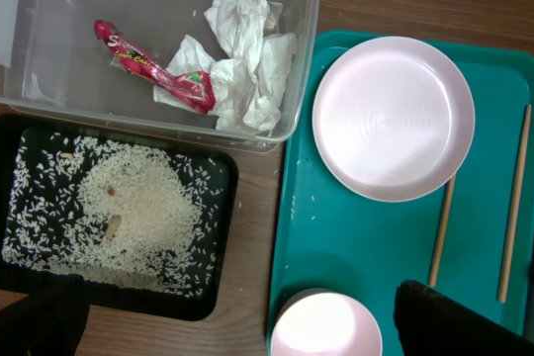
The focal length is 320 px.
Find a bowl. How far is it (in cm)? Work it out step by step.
Position in the image: (326, 326)
Edge pixels: (277, 322), (376, 322)
Apparent size = 376 - 277 = 99 px
Actual size ≈ 10.5 cm
Depth = focal length × actual size / apparent size = 320 × 10.5 / 99 = 33.9 cm
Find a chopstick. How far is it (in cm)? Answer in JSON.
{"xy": [515, 196], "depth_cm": 38.5}
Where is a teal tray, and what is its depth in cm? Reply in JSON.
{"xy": [353, 251], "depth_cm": 38.5}
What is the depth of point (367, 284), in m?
0.39
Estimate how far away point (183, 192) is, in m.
0.38
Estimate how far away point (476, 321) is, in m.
0.07
